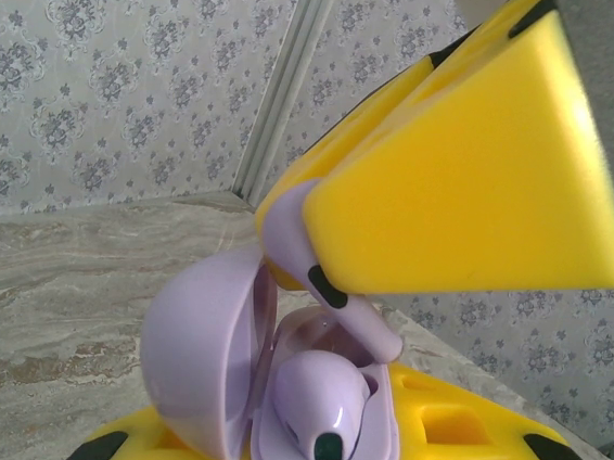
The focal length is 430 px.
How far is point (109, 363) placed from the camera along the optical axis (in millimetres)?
366

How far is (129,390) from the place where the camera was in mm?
353

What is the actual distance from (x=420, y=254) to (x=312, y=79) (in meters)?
0.751

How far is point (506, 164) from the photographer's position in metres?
0.046

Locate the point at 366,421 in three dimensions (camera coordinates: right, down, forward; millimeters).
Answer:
(9, 28, 61)

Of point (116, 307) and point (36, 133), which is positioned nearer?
point (116, 307)

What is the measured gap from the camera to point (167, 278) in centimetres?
50.1

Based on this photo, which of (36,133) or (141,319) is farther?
(36,133)

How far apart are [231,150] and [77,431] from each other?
55.9 cm

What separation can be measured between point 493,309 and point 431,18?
1.466ft

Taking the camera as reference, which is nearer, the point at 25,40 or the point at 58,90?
the point at 25,40

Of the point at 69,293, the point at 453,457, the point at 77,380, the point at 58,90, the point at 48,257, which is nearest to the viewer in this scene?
the point at 453,457

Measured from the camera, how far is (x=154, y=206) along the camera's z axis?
24.84 inches

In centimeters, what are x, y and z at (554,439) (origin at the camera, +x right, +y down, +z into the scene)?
(3.6, 3.1, 6.2)

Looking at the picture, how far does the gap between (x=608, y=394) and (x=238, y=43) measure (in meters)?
0.738

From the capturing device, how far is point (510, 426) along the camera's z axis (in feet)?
0.212

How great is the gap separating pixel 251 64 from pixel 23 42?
34.9 cm

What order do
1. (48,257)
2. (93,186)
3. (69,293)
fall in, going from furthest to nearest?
1. (93,186)
2. (48,257)
3. (69,293)

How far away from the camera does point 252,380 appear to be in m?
0.067

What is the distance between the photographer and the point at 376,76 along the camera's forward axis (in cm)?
69.1

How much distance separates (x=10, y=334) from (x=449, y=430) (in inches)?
15.53

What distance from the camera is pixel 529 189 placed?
4.5cm

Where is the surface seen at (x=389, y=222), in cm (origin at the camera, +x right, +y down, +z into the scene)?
(1.0, -0.1, 5.1)
